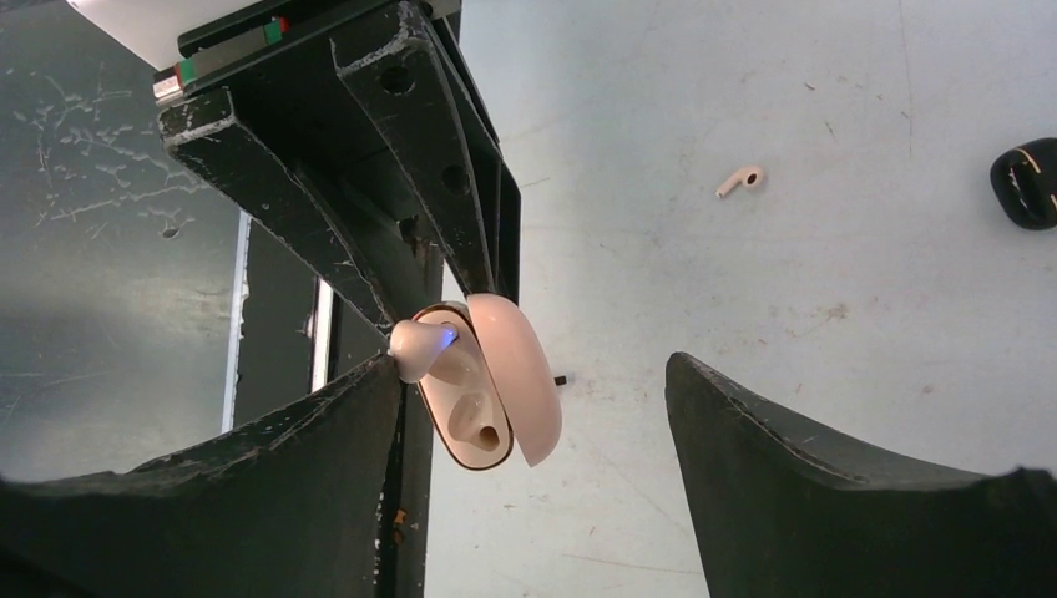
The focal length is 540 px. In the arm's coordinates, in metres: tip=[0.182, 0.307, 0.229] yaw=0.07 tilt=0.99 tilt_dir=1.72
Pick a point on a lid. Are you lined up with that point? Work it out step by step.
Lid: pixel (529, 393)
Where the gripper would land if it went straight down: (530, 364)
Gap right in the picture ≈ 0.000 m
Gap up in the picture ≈ -0.007 m
Picture right, in the arm's axes = (cos(yaw), sin(yaw)) = (cos(0.07), sin(0.07)) = (0.998, 0.070)
Picture up, in the arm's axes = (-sin(yaw), cos(yaw)) = (-0.070, 0.998)
Move = gap right * picture right + gap up * picture up = 0.000 * (0.998, 0.070) + (-0.007) * (-0.070, 0.998) = (0.000, -0.007) m
Target = tip + move = (0.182, 0.307) + (0.000, -0.007) = (0.182, 0.300) m
Distance to move = sqrt(0.000^2 + (-0.007)^2) = 0.007 m
Lined up (within 0.02 m)? 0.007 < 0.02, so yes
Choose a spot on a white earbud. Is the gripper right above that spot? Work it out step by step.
White earbud: pixel (741, 181)
Where the gripper would land if it went straight down: (530, 364)
Gap right in the picture ≈ 0.114 m
Gap up in the picture ≈ 0.118 m
Picture right, in the arm's axes = (cos(yaw), sin(yaw)) = (cos(0.07), sin(0.07)) = (0.998, 0.070)
Picture up, in the arm's axes = (-sin(yaw), cos(yaw)) = (-0.070, 0.998)
Move = gap right * picture right + gap up * picture up = 0.114 * (0.998, 0.070) + 0.118 * (-0.070, 0.998) = (0.106, 0.126) m
Target = tip + move = (0.182, 0.307) + (0.106, 0.126) = (0.288, 0.433) m
Distance to move = sqrt(0.106^2 + 0.126^2) = 0.165 m
Lined up (within 0.02 m)? 0.165 >= 0.02, so no
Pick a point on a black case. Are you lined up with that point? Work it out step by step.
Black case: pixel (1028, 186)
Where the gripper would land if it went straight down: (530, 364)
Gap right in the picture ≈ 0.275 m
Gap up in the picture ≈ 0.101 m
Picture right, in the arm's axes = (cos(yaw), sin(yaw)) = (cos(0.07), sin(0.07)) = (0.998, 0.070)
Picture up, in the arm's axes = (-sin(yaw), cos(yaw)) = (-0.070, 0.998)
Move = gap right * picture right + gap up * picture up = 0.275 * (0.998, 0.070) + 0.101 * (-0.070, 0.998) = (0.267, 0.120) m
Target = tip + move = (0.182, 0.307) + (0.267, 0.120) = (0.449, 0.427) m
Distance to move = sqrt(0.267^2 + 0.120^2) = 0.293 m
Lined up (within 0.02 m)? 0.293 >= 0.02, so no
